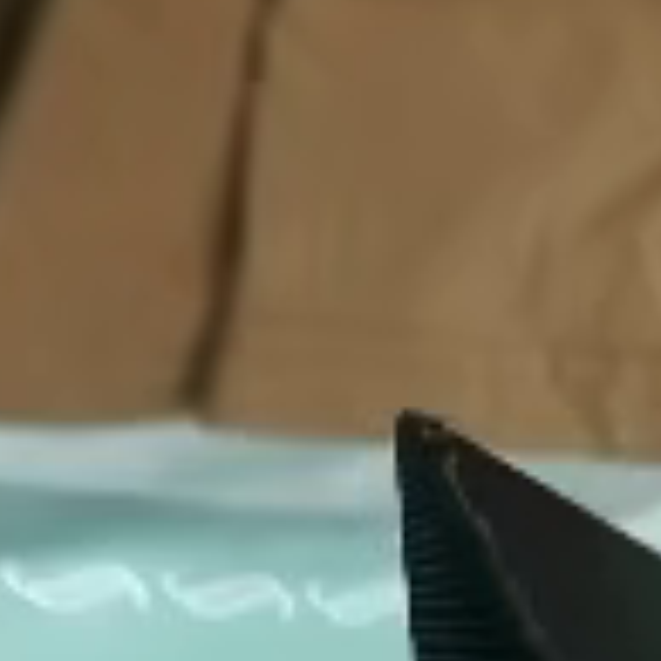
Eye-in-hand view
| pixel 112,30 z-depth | 28.4 cm. |
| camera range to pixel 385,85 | 32.6 cm. |
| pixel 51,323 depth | 28.9 cm. |
